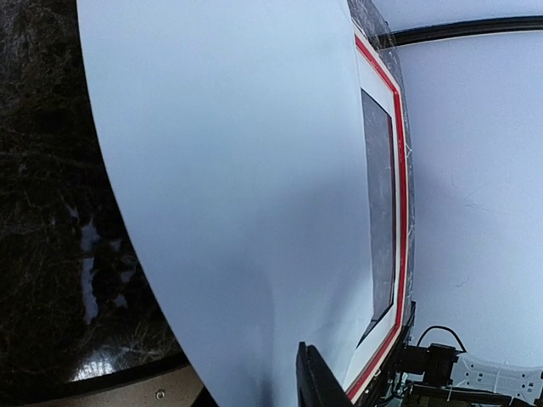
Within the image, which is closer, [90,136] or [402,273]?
[90,136]

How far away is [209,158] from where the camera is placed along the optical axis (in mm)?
134

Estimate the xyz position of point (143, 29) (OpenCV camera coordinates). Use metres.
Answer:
(-0.053, -0.076, 0.104)

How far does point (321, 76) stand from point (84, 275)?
0.22 m

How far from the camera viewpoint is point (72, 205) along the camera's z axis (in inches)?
3.51

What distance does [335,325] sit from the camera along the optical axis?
0.24m

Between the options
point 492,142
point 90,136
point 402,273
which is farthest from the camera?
point 492,142

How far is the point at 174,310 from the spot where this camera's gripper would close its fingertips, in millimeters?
48

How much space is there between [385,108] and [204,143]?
365 mm

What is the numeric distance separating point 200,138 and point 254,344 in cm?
11.6

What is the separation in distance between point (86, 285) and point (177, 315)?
0.137 feet

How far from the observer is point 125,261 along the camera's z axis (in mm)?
106

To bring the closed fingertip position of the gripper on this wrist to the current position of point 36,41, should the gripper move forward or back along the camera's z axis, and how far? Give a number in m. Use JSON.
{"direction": "back", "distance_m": 0.021}

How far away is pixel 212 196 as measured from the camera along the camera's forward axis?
0.14 m

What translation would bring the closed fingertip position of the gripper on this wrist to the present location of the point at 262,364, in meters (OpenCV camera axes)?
(-0.003, 0.043, 0.066)

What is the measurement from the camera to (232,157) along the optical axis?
5.69 inches

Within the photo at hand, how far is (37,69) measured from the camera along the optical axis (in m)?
0.07

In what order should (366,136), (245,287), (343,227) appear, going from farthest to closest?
(366,136) → (343,227) → (245,287)

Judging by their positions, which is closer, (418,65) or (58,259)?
(58,259)

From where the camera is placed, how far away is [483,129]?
1.842 feet

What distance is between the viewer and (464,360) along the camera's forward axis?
403 millimetres

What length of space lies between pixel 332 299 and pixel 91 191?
0.20m

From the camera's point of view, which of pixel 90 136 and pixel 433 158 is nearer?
pixel 90 136

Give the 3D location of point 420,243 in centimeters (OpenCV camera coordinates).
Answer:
(41.0, 10.4, 68.5)

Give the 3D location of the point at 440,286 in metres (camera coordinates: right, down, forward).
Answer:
(0.471, 0.219, 0.657)

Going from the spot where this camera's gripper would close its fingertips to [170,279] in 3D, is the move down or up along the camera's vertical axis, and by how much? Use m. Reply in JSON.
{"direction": "up", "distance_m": 0.022}

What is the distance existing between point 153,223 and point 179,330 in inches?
1.90
